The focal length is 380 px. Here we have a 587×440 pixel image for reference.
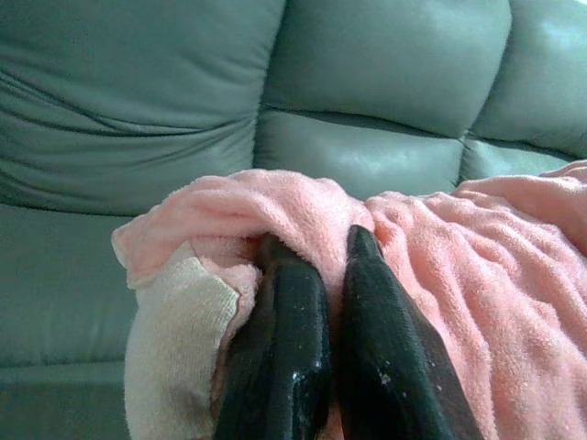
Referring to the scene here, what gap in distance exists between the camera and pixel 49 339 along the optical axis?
1.561 ft

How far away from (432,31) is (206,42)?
0.470 m

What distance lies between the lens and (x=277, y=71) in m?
0.776

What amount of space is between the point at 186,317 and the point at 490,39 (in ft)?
3.258

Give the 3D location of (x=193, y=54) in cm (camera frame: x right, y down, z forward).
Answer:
(-17.9, -28.2, 63.8)

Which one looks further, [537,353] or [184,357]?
[537,353]

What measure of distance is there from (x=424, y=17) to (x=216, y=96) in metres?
0.456

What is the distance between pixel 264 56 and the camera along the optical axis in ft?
2.419

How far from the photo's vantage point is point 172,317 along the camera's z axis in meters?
0.073

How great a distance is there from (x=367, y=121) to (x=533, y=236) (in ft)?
2.571

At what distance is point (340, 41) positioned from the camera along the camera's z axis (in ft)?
2.437

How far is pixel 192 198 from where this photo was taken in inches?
4.18

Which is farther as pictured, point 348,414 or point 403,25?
point 403,25

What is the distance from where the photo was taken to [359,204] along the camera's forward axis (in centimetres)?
11.9

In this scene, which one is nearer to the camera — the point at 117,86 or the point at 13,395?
the point at 13,395

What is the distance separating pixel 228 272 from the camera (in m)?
0.078

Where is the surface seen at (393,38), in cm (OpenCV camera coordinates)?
(19.7, -36.9, 76.3)

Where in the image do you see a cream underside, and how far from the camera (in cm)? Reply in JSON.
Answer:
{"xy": [178, 321], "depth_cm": 7.2}
